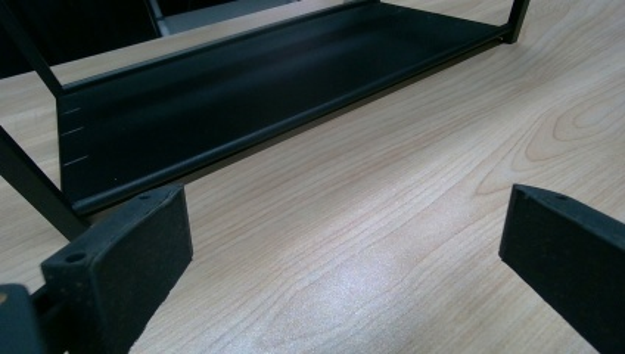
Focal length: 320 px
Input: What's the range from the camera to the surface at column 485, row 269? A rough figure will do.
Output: 19 cm.
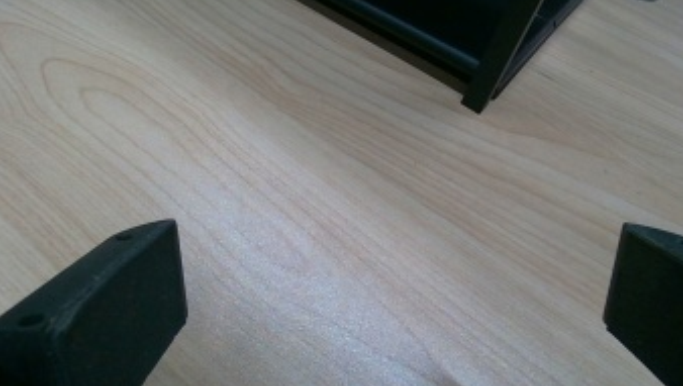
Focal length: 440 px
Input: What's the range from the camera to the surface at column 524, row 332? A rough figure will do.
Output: 20 cm.
